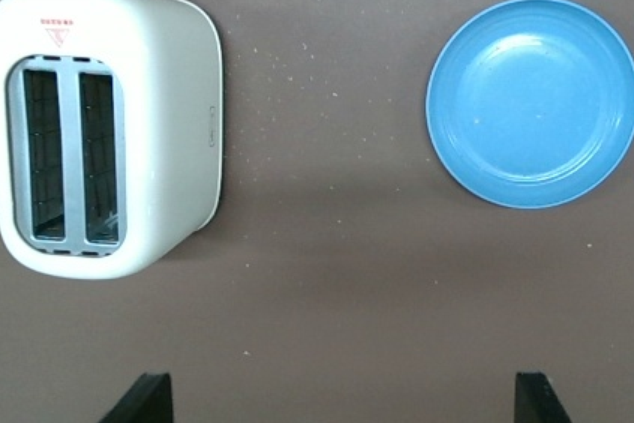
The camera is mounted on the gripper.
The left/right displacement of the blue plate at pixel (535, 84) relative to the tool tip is 6.1 in to the right.
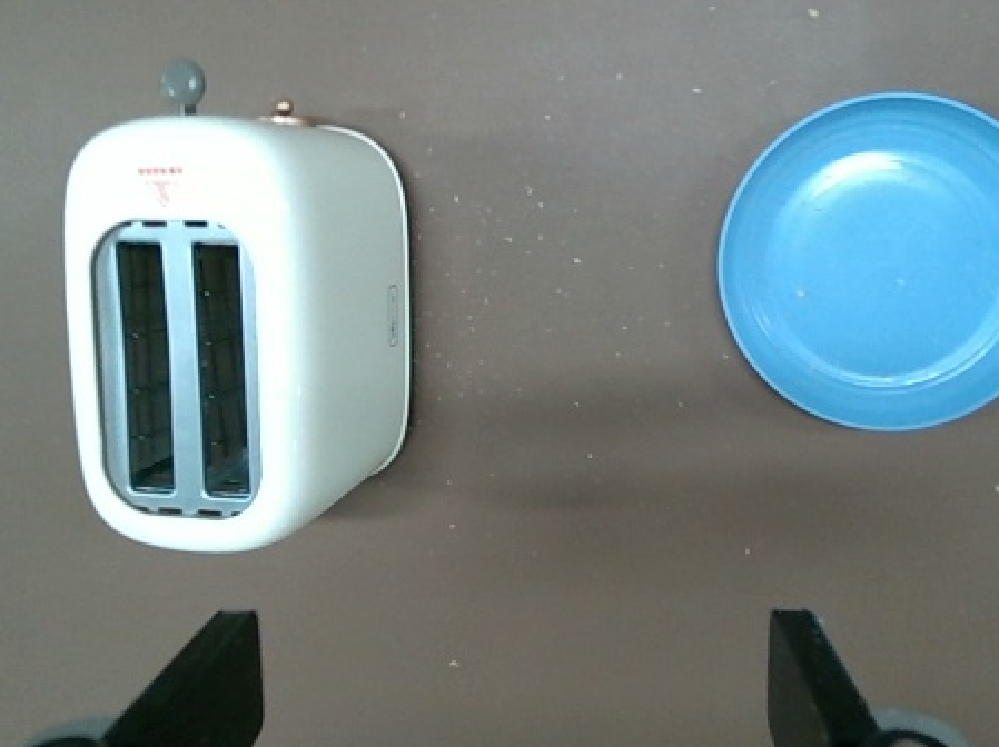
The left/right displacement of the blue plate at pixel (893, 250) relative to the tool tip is 8.0 in to the right.
